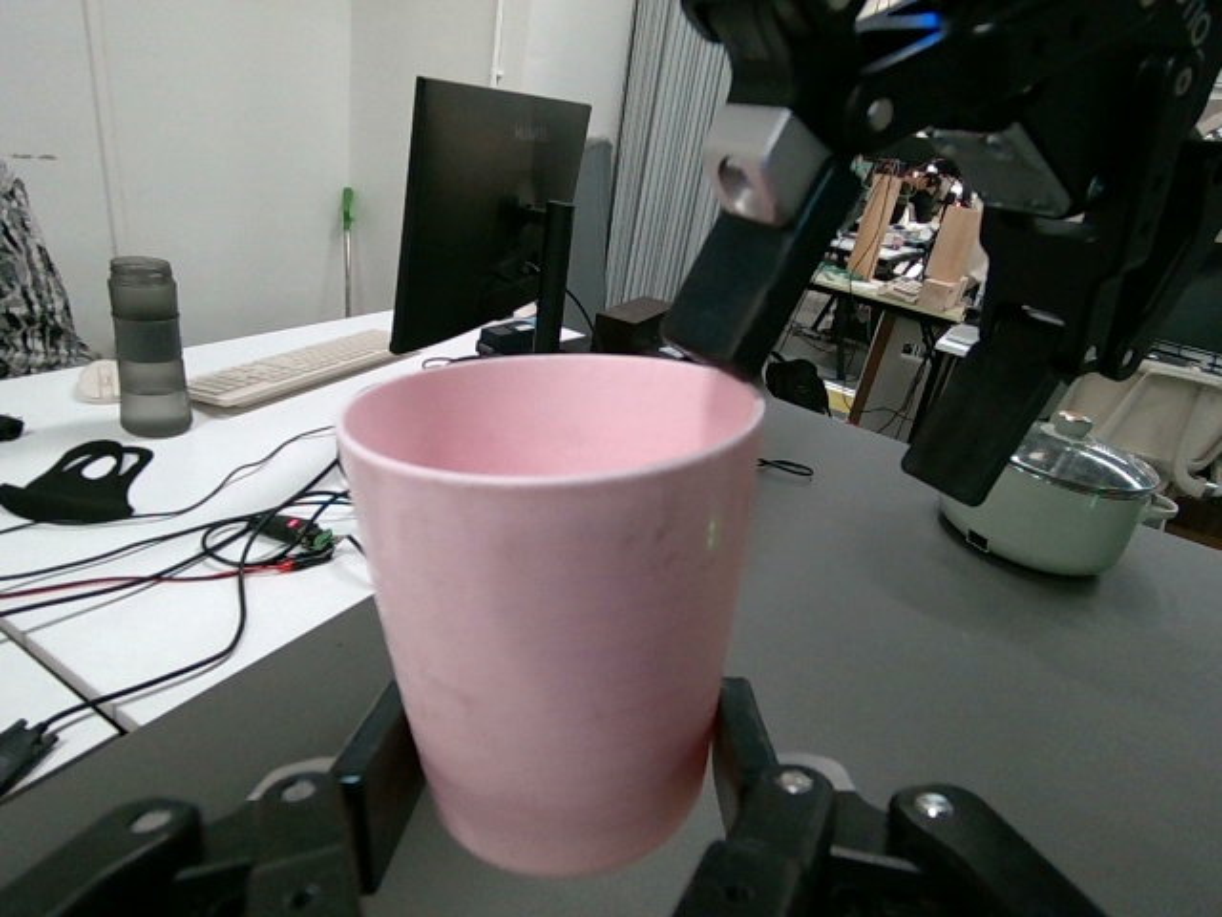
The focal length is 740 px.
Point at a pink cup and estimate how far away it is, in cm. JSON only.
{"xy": [554, 505], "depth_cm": 9.1}
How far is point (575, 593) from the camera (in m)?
0.097
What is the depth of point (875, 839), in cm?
10.6
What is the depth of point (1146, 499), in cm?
91.8
